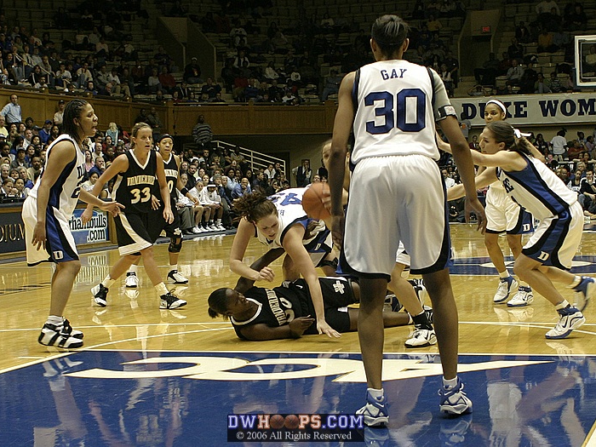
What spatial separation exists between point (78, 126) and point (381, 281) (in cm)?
532

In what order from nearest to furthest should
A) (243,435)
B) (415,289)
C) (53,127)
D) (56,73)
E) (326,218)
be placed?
(243,435) → (326,218) → (415,289) → (53,127) → (56,73)

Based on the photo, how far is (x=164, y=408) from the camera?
805 cm

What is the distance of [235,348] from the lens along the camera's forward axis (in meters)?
11.4

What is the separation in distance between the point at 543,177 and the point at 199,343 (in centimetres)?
277

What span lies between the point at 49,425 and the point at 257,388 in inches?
60.5

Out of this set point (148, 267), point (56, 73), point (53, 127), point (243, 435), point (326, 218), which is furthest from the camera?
point (56, 73)

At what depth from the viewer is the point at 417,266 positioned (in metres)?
7.33

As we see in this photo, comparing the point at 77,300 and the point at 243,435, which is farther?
the point at 77,300

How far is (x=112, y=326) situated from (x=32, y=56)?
30.5 meters

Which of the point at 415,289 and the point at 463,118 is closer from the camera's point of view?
the point at 415,289

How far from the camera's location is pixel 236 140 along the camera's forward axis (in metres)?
57.7

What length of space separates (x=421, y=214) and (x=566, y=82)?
47759 mm

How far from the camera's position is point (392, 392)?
846 centimetres

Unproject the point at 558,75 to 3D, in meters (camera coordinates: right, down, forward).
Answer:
(8.66, -4.93, 54.73)

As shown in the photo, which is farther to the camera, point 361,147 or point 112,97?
point 112,97

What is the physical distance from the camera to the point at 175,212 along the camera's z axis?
67.0 ft

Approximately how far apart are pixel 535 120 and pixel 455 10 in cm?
1010

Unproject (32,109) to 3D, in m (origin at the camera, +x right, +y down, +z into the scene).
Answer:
(-6.47, -2.78, 40.12)

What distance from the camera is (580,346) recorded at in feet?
35.4

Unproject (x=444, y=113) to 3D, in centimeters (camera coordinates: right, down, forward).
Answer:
(68, -51, 756)

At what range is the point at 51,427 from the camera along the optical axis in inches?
295

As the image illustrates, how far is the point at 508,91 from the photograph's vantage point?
181 ft
